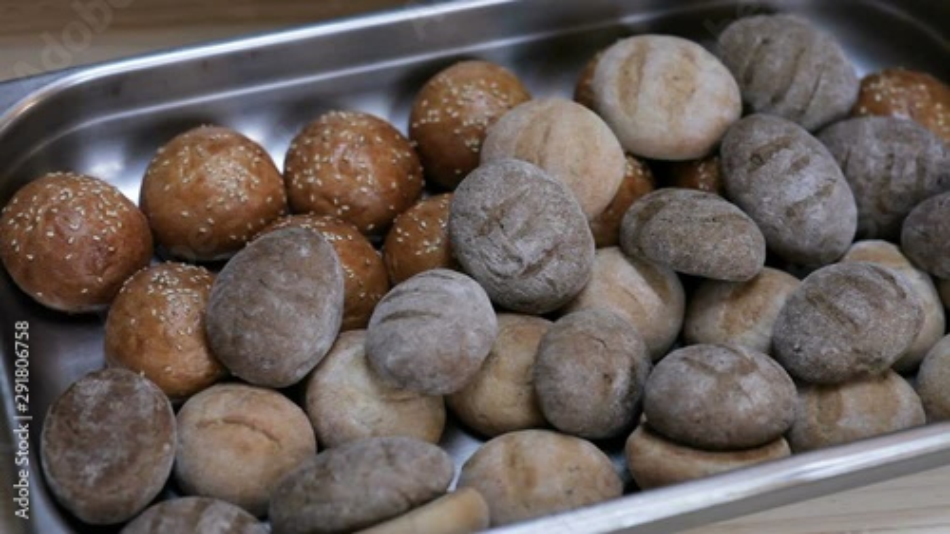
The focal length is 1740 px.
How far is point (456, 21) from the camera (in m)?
1.049
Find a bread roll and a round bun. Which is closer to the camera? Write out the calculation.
Bread roll: pixel (665, 97), depth ≈ 97.0 cm
Round bun: pixel (538, 476), depth ≈ 84.1 cm
Depths: 84.1 < 97.0
Closer to the camera: round bun
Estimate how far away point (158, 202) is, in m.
0.957
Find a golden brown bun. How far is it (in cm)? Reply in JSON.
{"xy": [209, 192], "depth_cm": 95.4}
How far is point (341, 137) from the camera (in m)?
0.984
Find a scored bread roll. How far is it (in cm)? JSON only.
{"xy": [688, 460], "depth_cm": 83.7}
